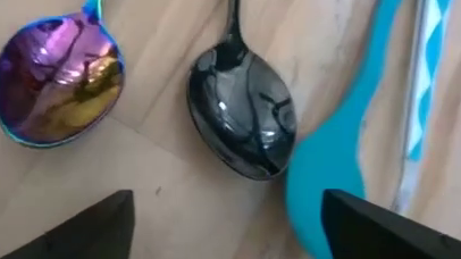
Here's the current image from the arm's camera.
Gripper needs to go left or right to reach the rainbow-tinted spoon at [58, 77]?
Left, that's it.

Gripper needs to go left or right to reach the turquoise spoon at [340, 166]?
Right, that's it.

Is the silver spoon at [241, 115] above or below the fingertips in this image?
The silver spoon at [241, 115] appears above the fingertips in the image.

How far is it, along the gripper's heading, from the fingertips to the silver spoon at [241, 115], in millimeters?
Around 11 millimeters forward.

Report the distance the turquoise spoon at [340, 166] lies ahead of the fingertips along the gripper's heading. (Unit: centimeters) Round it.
It's 2 centimeters.

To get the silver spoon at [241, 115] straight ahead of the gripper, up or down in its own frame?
The gripper should go up.

